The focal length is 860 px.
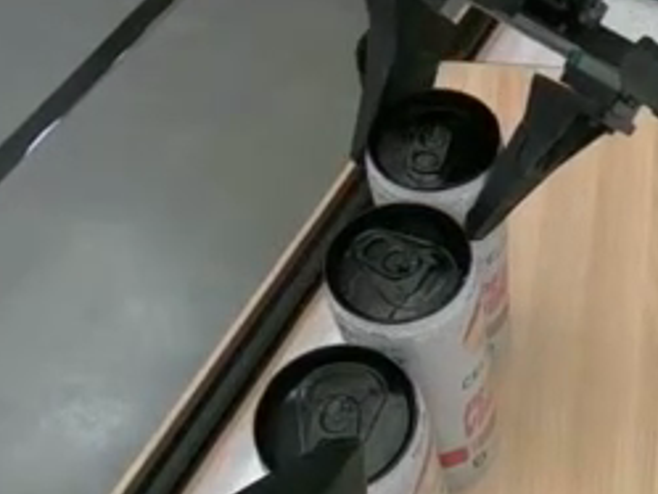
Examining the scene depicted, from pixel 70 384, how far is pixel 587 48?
1.431 meters

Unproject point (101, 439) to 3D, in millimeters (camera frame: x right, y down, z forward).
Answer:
(-370, 327, 1518)

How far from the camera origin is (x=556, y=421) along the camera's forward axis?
42.7 cm

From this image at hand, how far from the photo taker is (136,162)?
1.916m

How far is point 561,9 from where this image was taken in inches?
12.45

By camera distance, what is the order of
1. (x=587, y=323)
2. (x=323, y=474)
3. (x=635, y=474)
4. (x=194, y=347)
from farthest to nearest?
1. (x=194, y=347)
2. (x=587, y=323)
3. (x=635, y=474)
4. (x=323, y=474)

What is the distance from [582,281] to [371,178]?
0.598ft

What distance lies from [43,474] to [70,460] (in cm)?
4.5

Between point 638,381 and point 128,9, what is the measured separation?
2025 millimetres

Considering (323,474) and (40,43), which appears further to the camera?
(40,43)

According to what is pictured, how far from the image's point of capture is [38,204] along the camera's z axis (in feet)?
6.219

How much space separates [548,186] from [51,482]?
1.205 m

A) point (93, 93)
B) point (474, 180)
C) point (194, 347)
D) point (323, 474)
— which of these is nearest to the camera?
point (323, 474)

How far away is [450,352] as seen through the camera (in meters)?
0.316

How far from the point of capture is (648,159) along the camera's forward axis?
1.704ft

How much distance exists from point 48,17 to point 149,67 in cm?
35.4

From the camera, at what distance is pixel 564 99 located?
30.7 centimetres

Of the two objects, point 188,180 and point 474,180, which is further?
point 188,180

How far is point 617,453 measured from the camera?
1.341 feet

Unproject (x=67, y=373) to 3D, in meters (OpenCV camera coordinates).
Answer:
(-0.448, 0.228, 1.619)

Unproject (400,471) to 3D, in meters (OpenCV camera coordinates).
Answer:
(0.023, 0.072, 0.270)

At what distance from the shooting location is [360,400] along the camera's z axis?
284 millimetres

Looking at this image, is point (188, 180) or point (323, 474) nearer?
point (323, 474)
